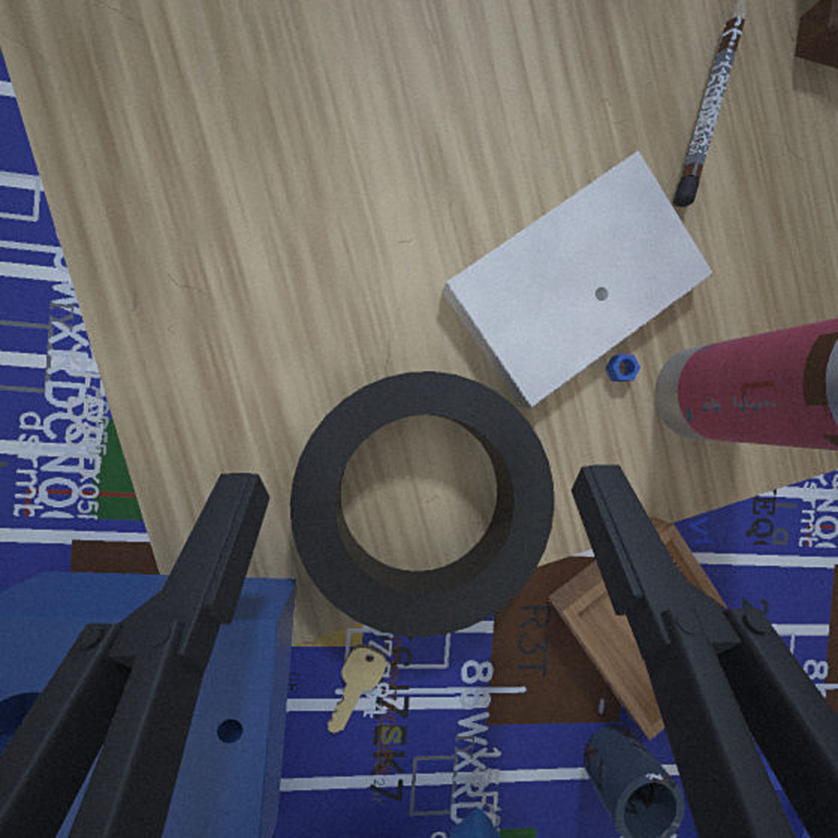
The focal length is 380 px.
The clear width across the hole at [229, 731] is 0.4 in.
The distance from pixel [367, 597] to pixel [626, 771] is 5.7 in.
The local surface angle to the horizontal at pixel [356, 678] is 1 degree.
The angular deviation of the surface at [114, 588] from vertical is 0 degrees.
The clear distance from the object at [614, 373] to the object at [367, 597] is 2.2 in.
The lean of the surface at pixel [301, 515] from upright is 90 degrees.
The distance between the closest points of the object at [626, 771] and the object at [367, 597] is 3.9 in.
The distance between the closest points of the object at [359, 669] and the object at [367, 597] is 0.8 in.
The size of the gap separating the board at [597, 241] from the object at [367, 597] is 0.3 in.
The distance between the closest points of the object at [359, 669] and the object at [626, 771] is 4.5 in.
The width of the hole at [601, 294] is 0.3 in.
